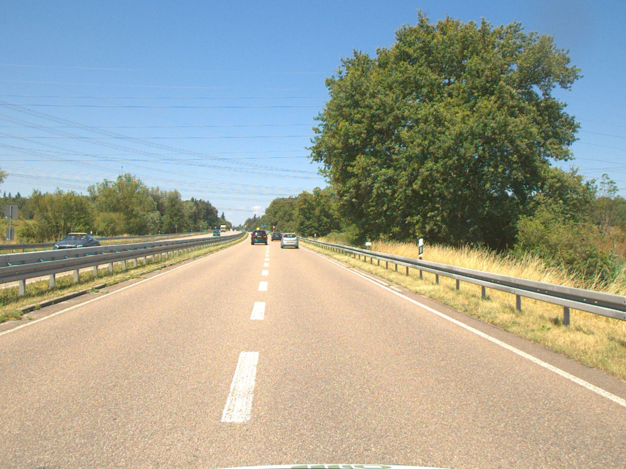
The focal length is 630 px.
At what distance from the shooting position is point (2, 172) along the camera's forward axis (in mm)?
60600

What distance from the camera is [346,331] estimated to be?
1004cm

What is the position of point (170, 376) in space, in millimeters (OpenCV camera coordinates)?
(-1532, 1450, 6780)

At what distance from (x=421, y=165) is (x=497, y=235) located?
1051cm

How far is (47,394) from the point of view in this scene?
5972 millimetres

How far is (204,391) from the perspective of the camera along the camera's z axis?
20.2 ft

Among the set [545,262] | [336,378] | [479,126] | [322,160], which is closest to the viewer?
[336,378]

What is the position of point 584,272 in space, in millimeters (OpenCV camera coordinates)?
(7852, 1041, 18348)

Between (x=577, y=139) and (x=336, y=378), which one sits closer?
(x=336, y=378)

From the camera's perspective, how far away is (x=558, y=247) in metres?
19.0

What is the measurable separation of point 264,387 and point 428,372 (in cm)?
195

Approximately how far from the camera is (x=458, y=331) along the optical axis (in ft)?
33.2

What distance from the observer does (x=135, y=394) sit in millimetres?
5975

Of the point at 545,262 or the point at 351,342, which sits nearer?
the point at 351,342

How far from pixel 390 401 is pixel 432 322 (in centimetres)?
545

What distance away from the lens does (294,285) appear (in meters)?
18.8

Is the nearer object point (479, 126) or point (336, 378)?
point (336, 378)

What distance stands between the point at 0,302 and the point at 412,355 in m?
8.82

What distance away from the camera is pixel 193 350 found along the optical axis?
815 cm

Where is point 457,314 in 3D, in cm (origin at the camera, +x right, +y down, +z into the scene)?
(280, 148, 1224)

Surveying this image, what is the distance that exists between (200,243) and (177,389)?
138 ft

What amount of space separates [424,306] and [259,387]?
787cm

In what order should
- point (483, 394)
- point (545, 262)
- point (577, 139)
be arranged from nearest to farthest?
point (483, 394)
point (545, 262)
point (577, 139)
